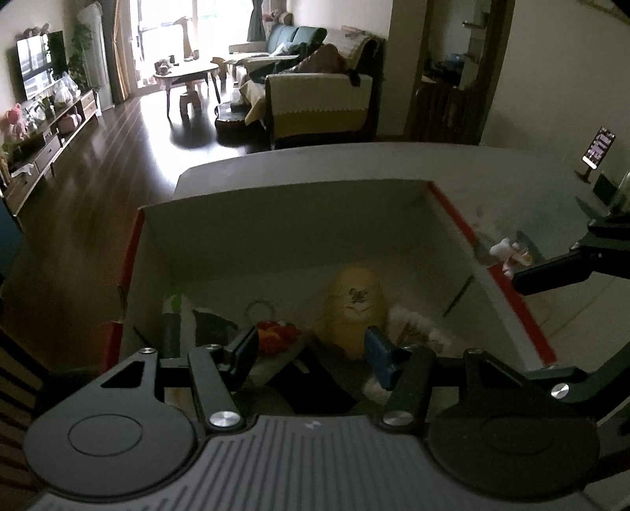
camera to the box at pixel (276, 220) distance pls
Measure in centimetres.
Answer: 27.0 centimetres
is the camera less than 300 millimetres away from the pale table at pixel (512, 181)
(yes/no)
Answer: No
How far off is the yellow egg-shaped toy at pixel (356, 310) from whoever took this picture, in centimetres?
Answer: 20.6 centimetres
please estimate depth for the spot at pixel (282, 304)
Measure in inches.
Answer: 11.4 inches
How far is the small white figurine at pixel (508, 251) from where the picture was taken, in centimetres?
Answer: 33.1 centimetres
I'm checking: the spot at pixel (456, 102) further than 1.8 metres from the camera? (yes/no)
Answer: No
